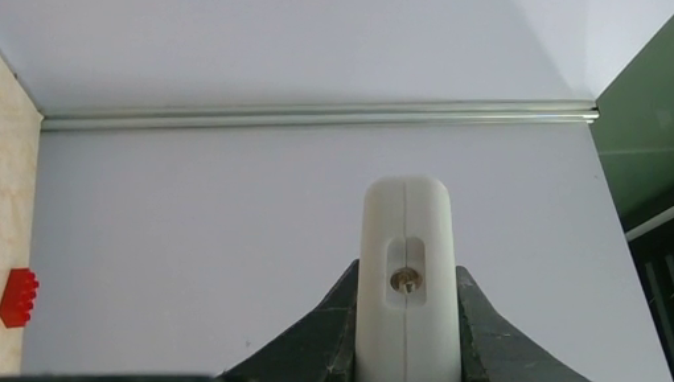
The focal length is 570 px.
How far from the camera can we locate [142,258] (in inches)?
34.05

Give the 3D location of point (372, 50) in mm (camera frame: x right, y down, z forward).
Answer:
(55, -209, 859)

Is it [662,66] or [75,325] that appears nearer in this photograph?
[75,325]

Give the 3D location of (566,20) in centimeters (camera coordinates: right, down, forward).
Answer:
(34.4, -25.6, 82.3)

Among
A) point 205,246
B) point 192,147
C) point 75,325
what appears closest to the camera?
point 75,325

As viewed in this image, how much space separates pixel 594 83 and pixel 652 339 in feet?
1.498

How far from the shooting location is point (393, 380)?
88mm

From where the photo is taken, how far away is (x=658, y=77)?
1.693 meters

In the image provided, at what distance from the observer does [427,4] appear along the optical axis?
0.777 metres

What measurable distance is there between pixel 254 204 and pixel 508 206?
42.8 cm

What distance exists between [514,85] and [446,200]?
93.2 cm

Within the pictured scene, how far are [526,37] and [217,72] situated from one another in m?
0.470

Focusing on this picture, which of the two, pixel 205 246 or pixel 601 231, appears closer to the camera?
pixel 205 246

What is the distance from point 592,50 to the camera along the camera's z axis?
0.896 metres

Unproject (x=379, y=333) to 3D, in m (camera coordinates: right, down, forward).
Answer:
(0.007, 0.023, 0.092)

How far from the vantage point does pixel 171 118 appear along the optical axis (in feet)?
3.106

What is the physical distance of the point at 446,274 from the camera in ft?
0.327

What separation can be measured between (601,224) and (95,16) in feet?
2.787

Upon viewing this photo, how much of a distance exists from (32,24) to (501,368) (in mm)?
809

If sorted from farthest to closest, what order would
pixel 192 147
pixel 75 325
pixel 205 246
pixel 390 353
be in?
pixel 192 147 → pixel 205 246 → pixel 75 325 → pixel 390 353

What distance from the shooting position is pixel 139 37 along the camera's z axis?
788 mm

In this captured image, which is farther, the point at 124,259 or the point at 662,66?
the point at 662,66

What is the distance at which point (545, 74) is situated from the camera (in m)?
0.953
